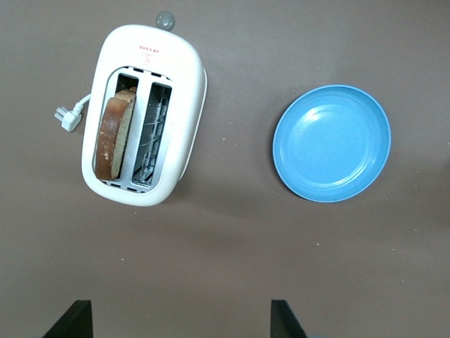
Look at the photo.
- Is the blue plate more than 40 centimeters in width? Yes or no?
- no
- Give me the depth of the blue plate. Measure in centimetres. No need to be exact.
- 52 centimeters
